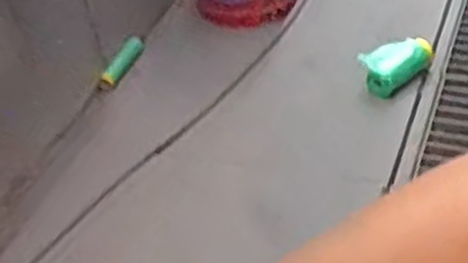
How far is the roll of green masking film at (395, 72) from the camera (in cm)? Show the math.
Opposite edges: (365, 81), (433, 52)
Real size: about 16.2 cm
Size in the image = sqrt((433 - 365)^2 + (81 - 52)^2) = 74 px
Focal length: about 760 px
Depth = focal length * real size / size in the image = 760 * 16.2 / 74 = 166.4 cm
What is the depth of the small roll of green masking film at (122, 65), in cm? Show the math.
Opposite edges: (140, 37), (101, 88)
Real size: about 14.5 cm
Size in the image = sqrt((140 - 101)^2 + (88 - 37)^2) = 64 px
Depth = focal length * real size / size in the image = 760 * 14.5 / 64 = 172.2 cm
